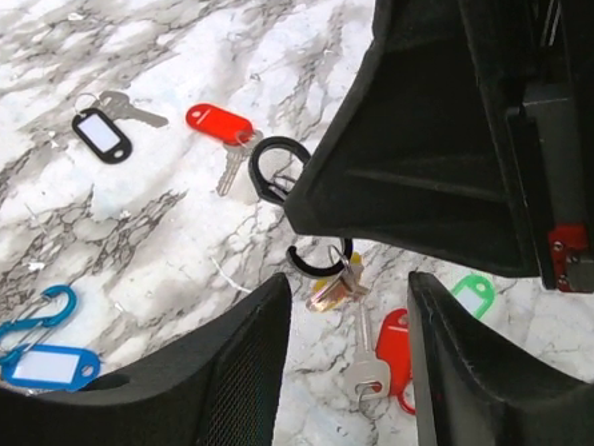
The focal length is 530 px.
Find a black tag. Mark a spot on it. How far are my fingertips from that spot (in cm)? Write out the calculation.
Where the fingertips would meet: pixel (349, 284), depth ~ 14.9 cm
Black tag: pixel (95, 128), depth ~ 34.1 cm
Forward = object depth - fingertip depth = 34.1 - 14.9 = 19.2 cm
Right of the fingertips ~ -17.6 cm
Down from the fingertips ~ -7.8 cm
Straight-line distance = sqrt(forward**2 + right**2 + down**2) = sqrt(19.2**2 + (-17.6)**2 + (-7.8)**2) = 27.2 cm
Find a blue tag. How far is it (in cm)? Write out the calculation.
Location: (44, 366)
Edge pixels: (3, 365), (99, 369)
Apparent size = sqrt((99 - 3)**2 + (369 - 365)**2) = 96 px
Actual size ~ 4.8 cm
Depth = focal length * actual size / apparent size = 530 * 4.8 / 96 = 26.5 cm
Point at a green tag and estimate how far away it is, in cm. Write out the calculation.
Location: (474, 291)
Edge pixels: (461, 279), (489, 306)
Apparent size = sqrt((489 - 461)**2 + (306 - 279)**2) = 39 px
Actual size ~ 2.2 cm
Depth = focal length * actual size / apparent size = 530 * 2.2 / 39 = 29.9 cm
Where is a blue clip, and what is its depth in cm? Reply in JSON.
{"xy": [30, 325], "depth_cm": 27.7}
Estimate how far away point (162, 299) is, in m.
0.295
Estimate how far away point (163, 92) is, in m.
0.363
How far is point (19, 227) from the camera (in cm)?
30.9
